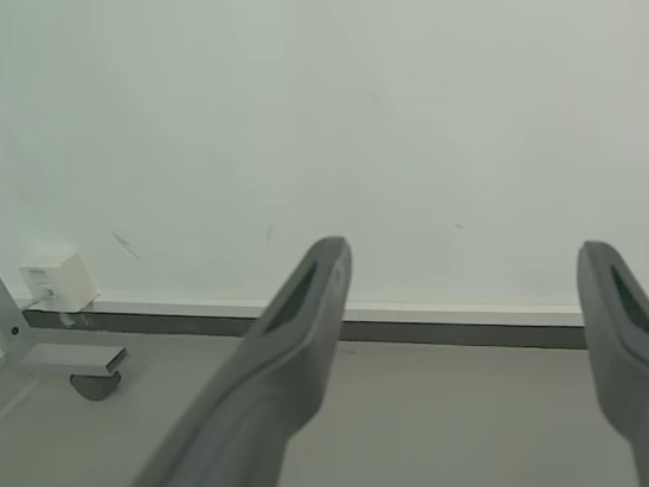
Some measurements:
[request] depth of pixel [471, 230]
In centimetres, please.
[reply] Approximately 71.2 centimetres
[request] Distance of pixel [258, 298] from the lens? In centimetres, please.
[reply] Approximately 93.0 centimetres
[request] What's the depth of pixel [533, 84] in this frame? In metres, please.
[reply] Approximately 0.582 metres
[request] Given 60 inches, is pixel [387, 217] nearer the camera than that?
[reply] Yes
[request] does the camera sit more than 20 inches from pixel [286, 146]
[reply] Yes
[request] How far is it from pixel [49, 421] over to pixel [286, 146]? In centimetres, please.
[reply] Approximately 53.7 centimetres
